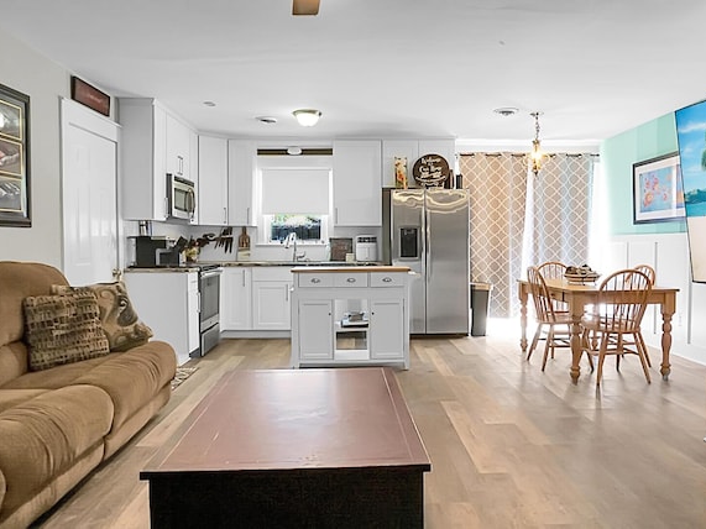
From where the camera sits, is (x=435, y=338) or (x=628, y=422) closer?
(x=628, y=422)

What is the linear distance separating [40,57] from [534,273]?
4327 millimetres

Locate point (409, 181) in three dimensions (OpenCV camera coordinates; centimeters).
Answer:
(71, -104, 722)

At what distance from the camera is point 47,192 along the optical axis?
4.22m

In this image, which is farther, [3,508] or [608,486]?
[608,486]

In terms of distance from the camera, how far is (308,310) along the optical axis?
16.4 feet

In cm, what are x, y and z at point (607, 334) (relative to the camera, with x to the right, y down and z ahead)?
(200, 55, 454)

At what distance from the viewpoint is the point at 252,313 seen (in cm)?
693

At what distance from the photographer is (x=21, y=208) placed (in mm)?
3895

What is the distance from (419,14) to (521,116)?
2.99 metres

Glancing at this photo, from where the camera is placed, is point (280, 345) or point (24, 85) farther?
point (280, 345)

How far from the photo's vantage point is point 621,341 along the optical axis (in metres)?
4.72

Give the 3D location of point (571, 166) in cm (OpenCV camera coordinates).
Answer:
(283, -127, 748)

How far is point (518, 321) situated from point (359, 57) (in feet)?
15.2

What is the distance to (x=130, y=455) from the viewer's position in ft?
10.1

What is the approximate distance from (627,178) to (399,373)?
12.8ft

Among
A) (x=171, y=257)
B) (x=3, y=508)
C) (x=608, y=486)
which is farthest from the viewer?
(x=171, y=257)

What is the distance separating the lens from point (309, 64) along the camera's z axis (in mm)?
4369

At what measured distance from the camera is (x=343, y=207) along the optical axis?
721cm

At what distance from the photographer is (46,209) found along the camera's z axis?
4.21m

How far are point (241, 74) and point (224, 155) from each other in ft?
8.68

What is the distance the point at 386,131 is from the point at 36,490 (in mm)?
5481

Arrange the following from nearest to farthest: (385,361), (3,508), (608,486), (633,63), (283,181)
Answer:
(3,508) → (608,486) → (633,63) → (385,361) → (283,181)
